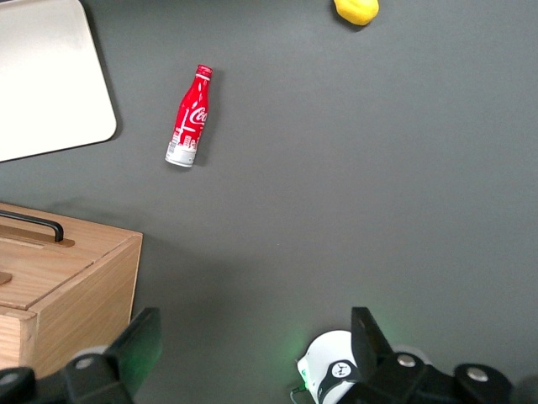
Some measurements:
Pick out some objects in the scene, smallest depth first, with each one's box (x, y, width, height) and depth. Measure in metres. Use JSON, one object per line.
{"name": "wooden box", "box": [0, 203, 142, 174], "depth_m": 0.416}
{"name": "red coca-cola bottle", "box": [165, 65, 48, 102], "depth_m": 0.591}
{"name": "white tray", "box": [0, 0, 116, 162], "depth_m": 0.614}

